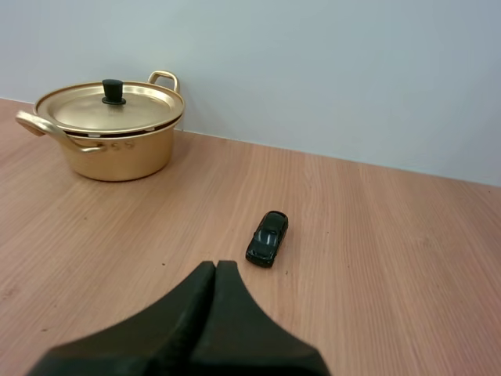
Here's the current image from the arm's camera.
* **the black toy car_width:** 2.6 cm.
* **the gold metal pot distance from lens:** 31.1 cm.
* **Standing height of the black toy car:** 2.2 cm.
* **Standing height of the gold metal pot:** 9.1 cm.
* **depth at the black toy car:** 27.9 cm.
